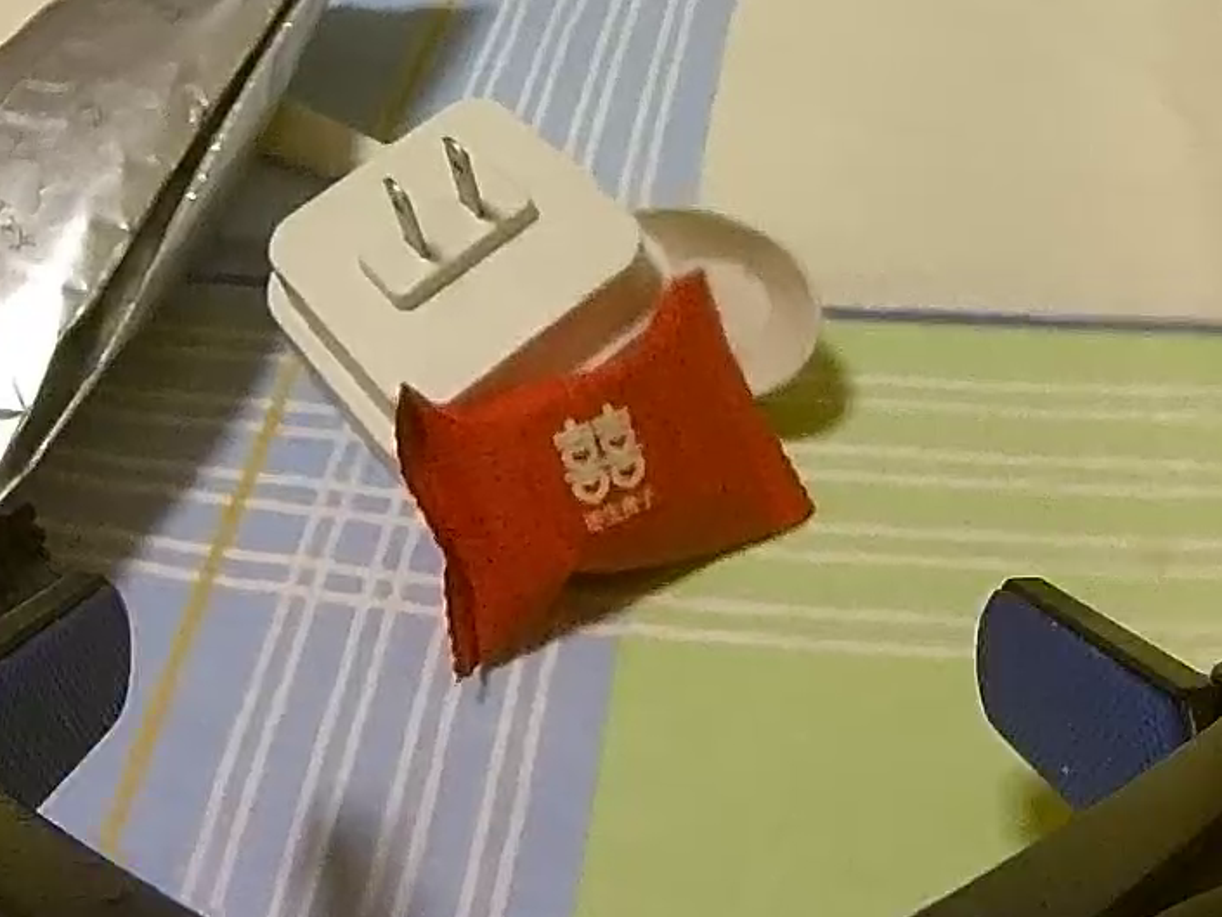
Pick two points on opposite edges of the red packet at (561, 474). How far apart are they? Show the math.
Physical size ≈ 5.7 cm
Endpoints: (434, 532), (747, 391)
Apparent size = √((747 − 434)² + (532 − 391)²) = 343 px
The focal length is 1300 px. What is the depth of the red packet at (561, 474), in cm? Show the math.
Distance from the camera = focal length × physical size / apparent size = 1300 × 5.7 / 343 = 21.6 cm
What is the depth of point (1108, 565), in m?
0.20
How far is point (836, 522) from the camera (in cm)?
21.8
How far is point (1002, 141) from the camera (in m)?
0.28
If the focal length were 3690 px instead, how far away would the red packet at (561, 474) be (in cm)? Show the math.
Distance from the camera = focal length × physical size / apparent size = 3690 × 5.7 / 343 = 61.3 cm
